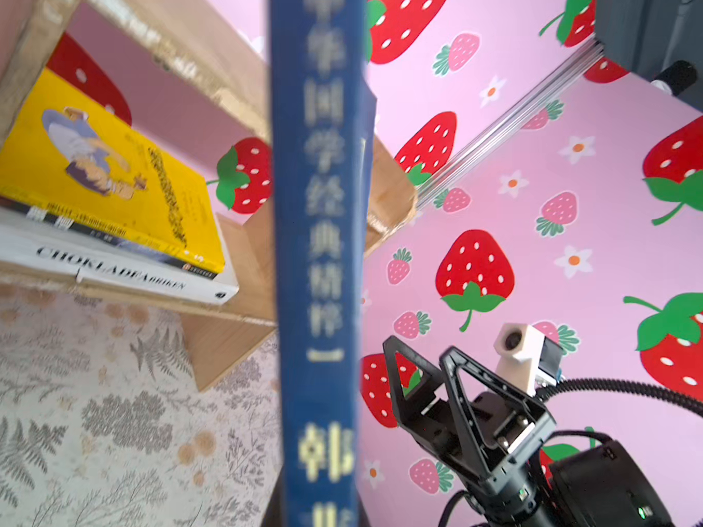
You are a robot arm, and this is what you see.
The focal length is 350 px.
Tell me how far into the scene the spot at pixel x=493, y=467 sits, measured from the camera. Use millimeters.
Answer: 245 millimeters
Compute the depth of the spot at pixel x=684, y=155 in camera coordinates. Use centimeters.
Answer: 70.8 centimeters
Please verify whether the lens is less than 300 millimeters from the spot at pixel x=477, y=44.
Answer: nope
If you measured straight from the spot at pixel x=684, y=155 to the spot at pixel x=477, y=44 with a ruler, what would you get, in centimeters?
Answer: 41.8 centimeters
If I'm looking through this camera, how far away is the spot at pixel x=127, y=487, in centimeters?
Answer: 40.8 centimeters
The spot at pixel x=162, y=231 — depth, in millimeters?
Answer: 327 millimeters
